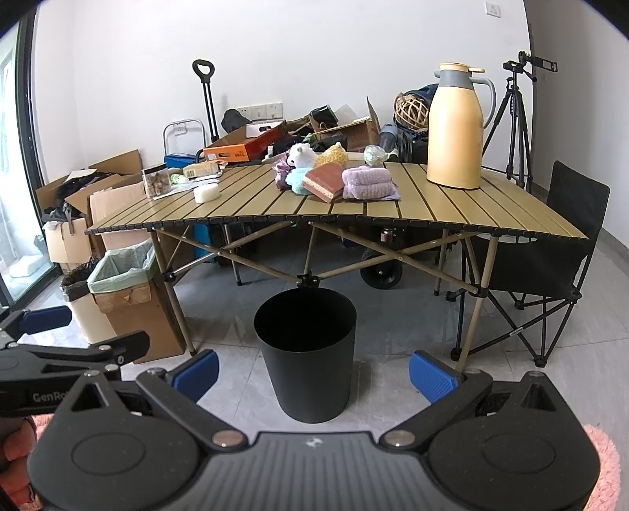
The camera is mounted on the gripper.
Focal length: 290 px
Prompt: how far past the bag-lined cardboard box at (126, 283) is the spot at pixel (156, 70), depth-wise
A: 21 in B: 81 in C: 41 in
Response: A

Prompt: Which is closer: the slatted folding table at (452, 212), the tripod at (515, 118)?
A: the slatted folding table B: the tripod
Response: A

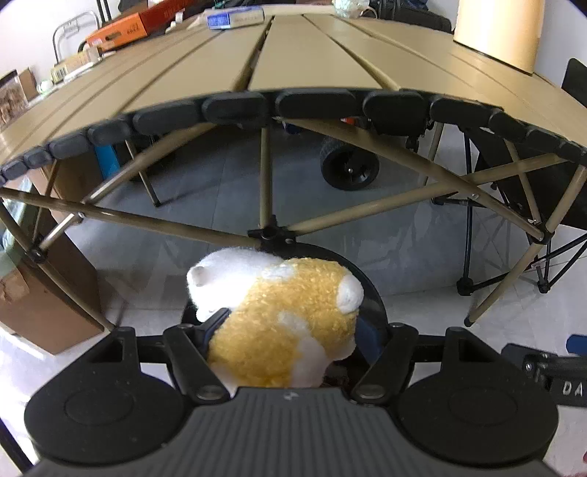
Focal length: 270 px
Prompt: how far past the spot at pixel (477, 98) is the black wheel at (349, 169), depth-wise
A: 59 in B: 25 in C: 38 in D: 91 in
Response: B

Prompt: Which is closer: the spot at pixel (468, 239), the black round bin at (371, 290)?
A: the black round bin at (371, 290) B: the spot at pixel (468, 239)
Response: A

